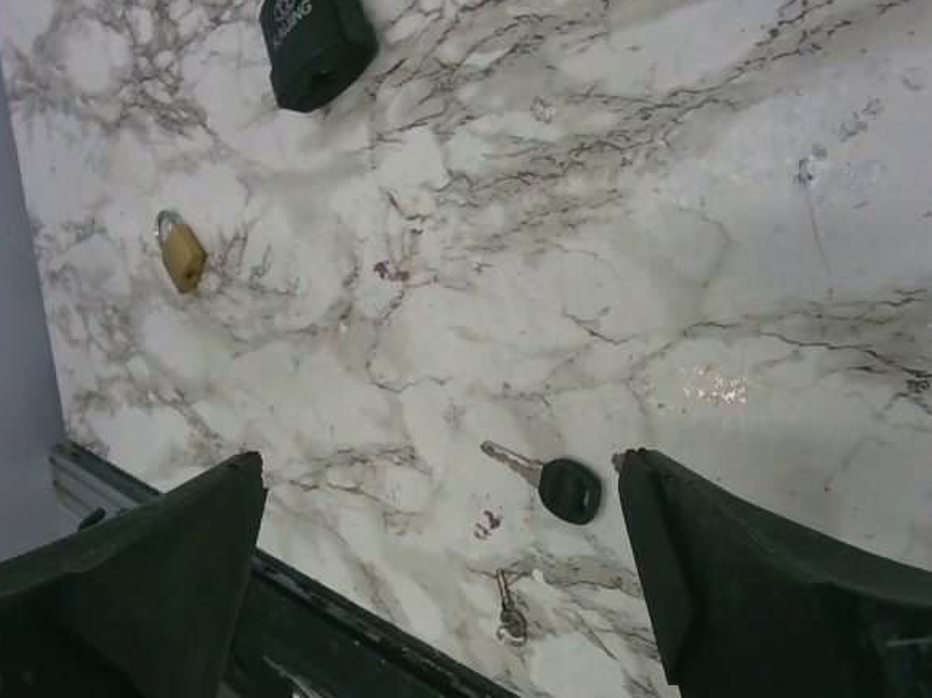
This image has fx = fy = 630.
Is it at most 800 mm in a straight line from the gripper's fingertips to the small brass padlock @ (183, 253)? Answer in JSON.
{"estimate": true}

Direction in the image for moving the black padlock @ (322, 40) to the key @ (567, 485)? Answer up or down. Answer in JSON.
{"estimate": "down"}

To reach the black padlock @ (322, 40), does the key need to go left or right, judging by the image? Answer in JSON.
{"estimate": "left"}

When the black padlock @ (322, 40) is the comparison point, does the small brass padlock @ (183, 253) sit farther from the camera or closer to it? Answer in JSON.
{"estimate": "farther"}

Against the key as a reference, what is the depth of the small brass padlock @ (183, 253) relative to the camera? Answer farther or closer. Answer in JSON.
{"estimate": "farther"}

